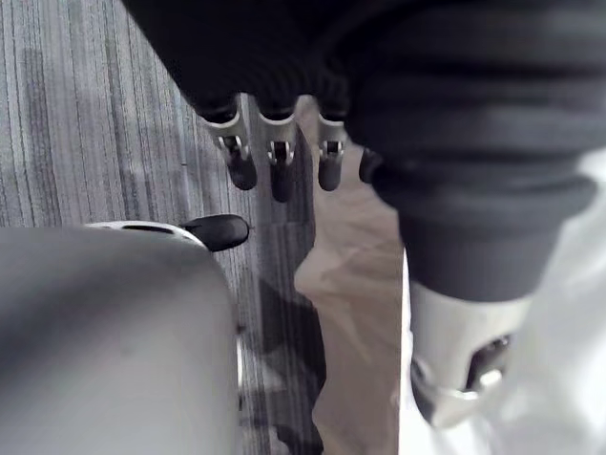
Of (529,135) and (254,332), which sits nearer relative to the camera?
(529,135)

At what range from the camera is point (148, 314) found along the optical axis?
9.6 cm

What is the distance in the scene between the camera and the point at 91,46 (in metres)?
0.552

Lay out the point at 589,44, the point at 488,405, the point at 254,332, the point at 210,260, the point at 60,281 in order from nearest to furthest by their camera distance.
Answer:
1. the point at 589,44
2. the point at 60,281
3. the point at 210,260
4. the point at 488,405
5. the point at 254,332

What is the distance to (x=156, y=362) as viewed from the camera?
8.8 cm

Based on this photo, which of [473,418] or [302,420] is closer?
[473,418]

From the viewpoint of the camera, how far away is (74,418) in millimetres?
86

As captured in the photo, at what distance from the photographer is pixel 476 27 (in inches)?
1.54

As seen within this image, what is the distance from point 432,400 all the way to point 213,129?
5.15 inches

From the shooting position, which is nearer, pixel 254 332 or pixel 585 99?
pixel 585 99

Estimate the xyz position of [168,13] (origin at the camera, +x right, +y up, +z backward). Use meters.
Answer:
(-0.029, 0.046, -0.065)

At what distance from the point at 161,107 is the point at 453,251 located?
64.8 centimetres

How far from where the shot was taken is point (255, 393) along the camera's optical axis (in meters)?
0.609

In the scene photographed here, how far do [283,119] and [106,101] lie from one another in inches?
22.36

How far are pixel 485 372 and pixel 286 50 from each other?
8.6 cm

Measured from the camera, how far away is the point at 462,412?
73 millimetres

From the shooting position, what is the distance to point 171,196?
57.5 cm

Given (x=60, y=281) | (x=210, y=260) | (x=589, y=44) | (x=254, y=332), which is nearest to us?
(x=589, y=44)

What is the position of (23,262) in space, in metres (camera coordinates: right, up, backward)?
(-0.090, -0.011, -0.097)

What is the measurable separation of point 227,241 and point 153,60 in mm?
378

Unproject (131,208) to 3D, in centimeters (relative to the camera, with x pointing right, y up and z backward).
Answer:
(-31.9, 3.4, -55.5)

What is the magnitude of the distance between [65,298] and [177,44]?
0.077m

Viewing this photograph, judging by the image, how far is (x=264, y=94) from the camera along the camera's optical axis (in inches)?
3.23
